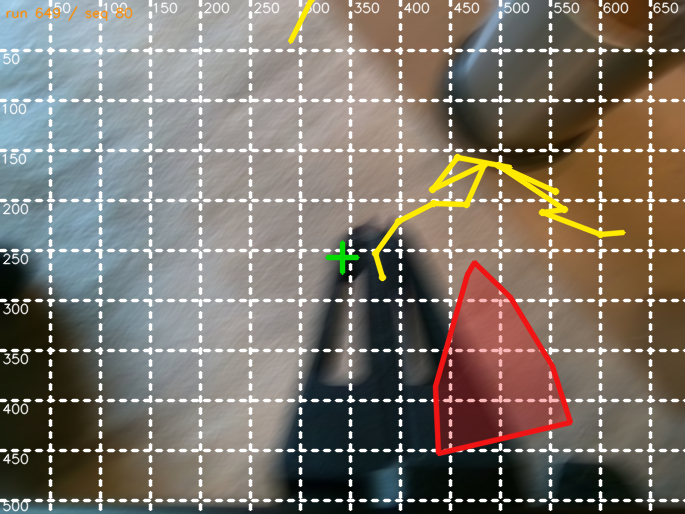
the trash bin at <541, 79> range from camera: 50.2cm
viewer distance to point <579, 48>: 43.1cm
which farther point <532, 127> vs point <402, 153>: Point <402, 153>
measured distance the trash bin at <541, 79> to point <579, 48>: 7.1cm
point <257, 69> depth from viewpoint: 69.4cm
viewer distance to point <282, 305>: 65.7cm
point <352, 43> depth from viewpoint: 70.4cm
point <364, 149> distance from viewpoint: 68.6cm
